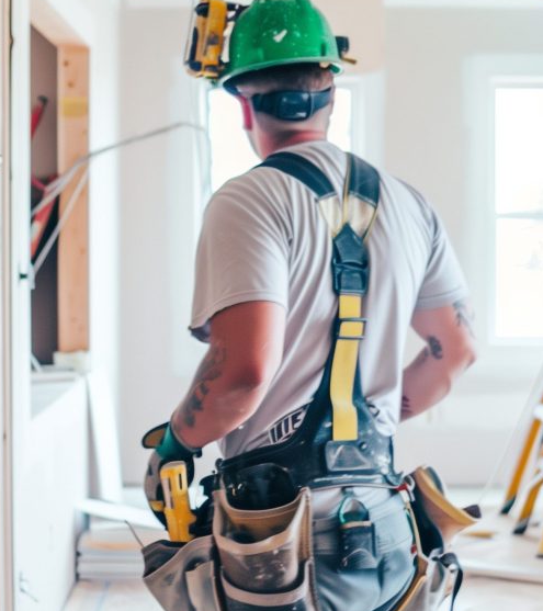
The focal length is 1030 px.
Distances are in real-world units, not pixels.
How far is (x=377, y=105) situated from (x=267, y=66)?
4.44 m

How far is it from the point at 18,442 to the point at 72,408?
1.46 metres

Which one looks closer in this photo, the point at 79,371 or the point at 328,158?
the point at 328,158

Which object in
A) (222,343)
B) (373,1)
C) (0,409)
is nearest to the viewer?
(222,343)

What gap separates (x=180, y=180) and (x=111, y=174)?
531mm

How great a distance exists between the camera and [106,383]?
5.45 m

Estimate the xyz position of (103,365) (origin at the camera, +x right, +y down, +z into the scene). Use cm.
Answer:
(-88, 32, 544)

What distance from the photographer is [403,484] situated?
1.80 metres

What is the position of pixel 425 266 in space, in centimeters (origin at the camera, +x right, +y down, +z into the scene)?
(28, -7, 187)

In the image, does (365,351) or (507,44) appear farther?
(507,44)

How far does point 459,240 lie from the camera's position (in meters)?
6.18

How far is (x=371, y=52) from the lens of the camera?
425 centimetres

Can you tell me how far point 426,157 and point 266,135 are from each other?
4.48m

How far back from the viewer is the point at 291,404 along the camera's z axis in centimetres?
169

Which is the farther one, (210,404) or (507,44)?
(507,44)

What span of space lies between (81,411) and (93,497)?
51 cm

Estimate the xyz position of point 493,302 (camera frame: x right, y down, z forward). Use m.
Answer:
(1.34, -0.02, 6.25)

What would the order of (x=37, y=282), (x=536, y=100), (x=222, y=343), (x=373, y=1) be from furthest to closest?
(x=536, y=100), (x=37, y=282), (x=373, y=1), (x=222, y=343)

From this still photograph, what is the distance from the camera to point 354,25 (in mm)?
4230

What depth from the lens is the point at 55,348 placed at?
17.3 feet

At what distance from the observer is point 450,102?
6.16 meters

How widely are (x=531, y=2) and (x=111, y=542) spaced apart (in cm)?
402

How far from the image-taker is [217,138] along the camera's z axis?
6.33 m
